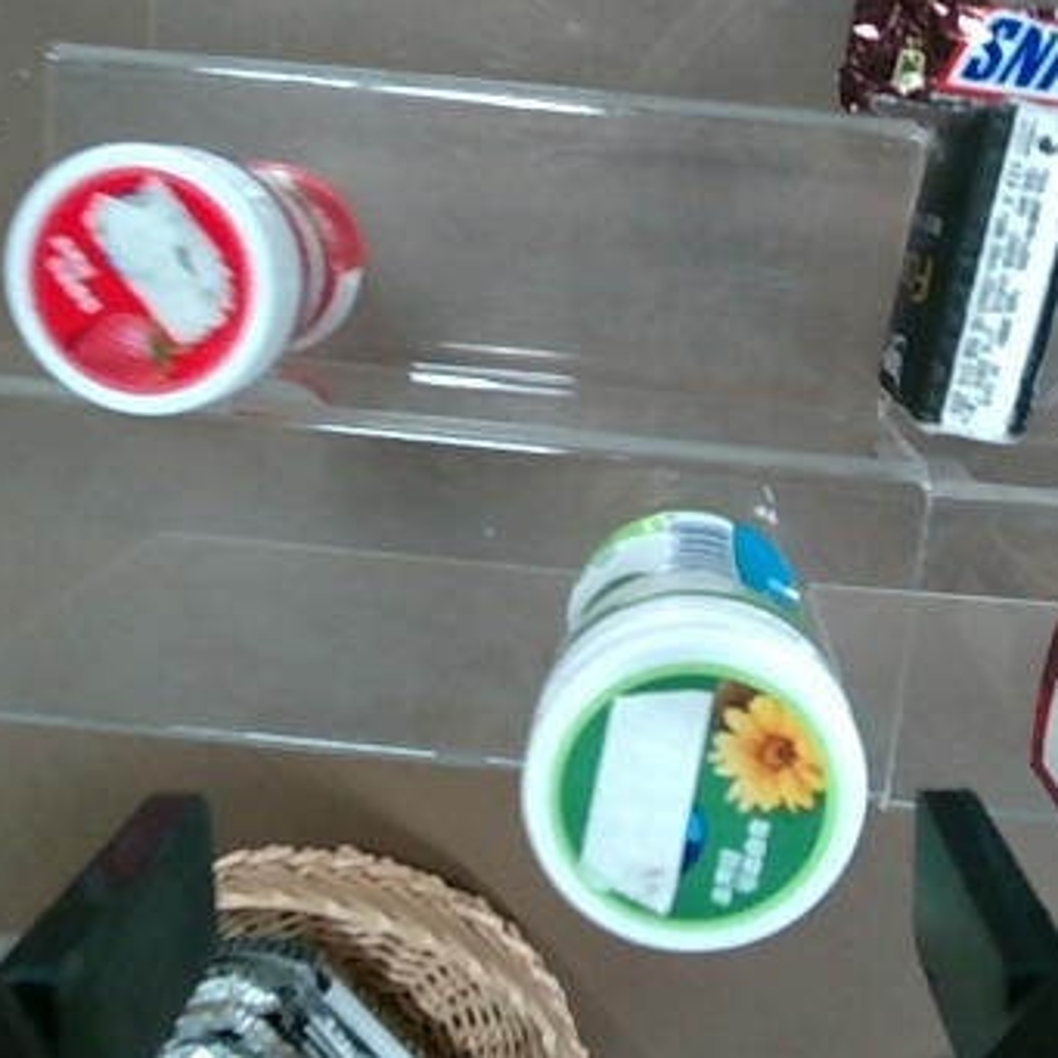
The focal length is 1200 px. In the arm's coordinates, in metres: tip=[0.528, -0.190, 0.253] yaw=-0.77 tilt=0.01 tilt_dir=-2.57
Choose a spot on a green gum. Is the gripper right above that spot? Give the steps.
Green gum: at (693, 758)
Where the gripper would land: (582, 712)
Error right in the image ~ 0.017 m
Error up in the image ~ -0.007 m
Image right, in the arm's axes = (cos(yaw), sin(yaw)) = (cos(-0.77), sin(-0.77)) = (0.718, -0.696)
Image up, in the arm's axes = (-sin(yaw), cos(yaw)) = (0.696, 0.718)
Move = error right * image right + error up * image up = 0.017 * (0.718, -0.696) + (-0.007) * (0.696, 0.718) = (0.007, -0.017) m
Goal = tip + move = (0.528, -0.190) + (0.007, -0.017) = (0.535, -0.207) m
Length of the move = sqrt(0.007**2 + (-0.017)**2) = 0.018 m
Lined up (within 0.02 m)? 0.018 < 0.02, so yes
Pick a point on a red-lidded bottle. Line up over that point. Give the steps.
Red-lidded bottle: at (172, 277)
Where the gripper would land: (582, 712)
Error right in the image ~ -0.084 m
Error up in the image ~ 0.066 m
Image right, in the arm's axes = (cos(yaw), sin(yaw)) = (cos(-0.77), sin(-0.77)) = (0.718, -0.696)
Image up, in the arm's axes = (-sin(yaw), cos(yaw)) = (0.696, 0.718)
Move = error right * image right + error up * image up = -0.084 * (0.718, -0.696) + 0.066 * (0.696, 0.718) = (-0.014, 0.106) m
Goal = tip + move = (0.528, -0.190) + (-0.014, 0.106) = (0.514, -0.084) m
Length of the move = sqrt((-0.014)**2 + 0.106**2) = 0.107 m
Lined up already (within 0.02 m)? 0.107 >= 0.02, so no
